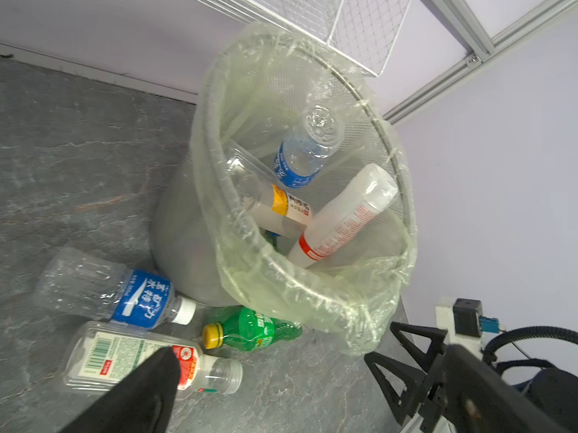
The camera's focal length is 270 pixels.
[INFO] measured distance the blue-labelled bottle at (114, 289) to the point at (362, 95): 0.362 m.
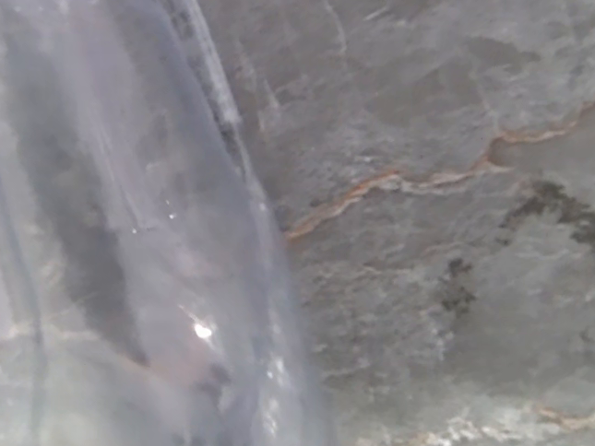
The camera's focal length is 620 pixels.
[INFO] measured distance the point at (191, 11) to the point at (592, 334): 0.090 m.
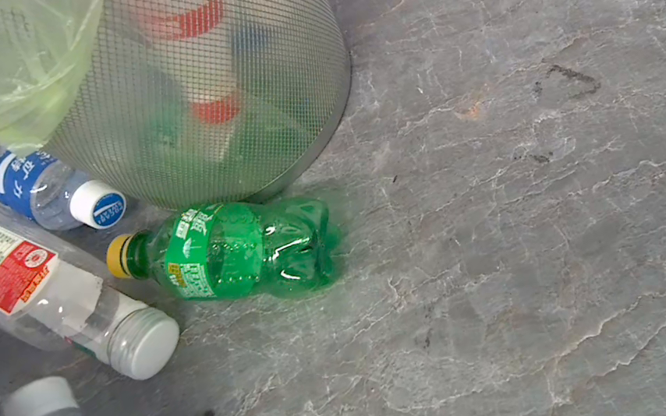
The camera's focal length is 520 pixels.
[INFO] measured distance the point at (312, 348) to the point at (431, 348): 0.082 m.
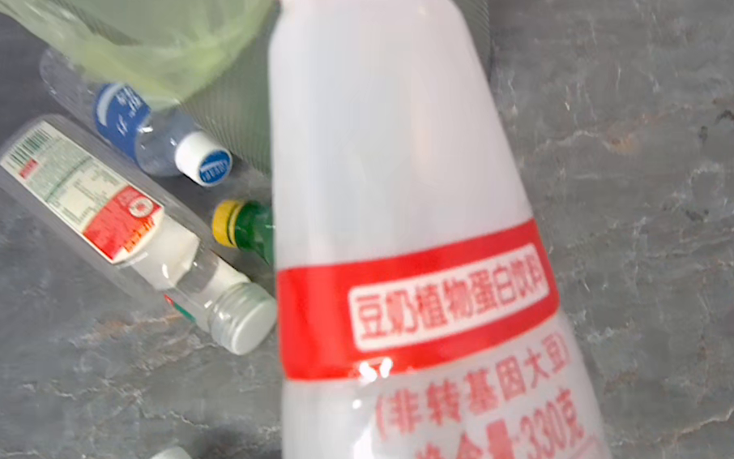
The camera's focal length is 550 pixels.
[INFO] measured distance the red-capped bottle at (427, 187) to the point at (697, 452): 0.301 m.
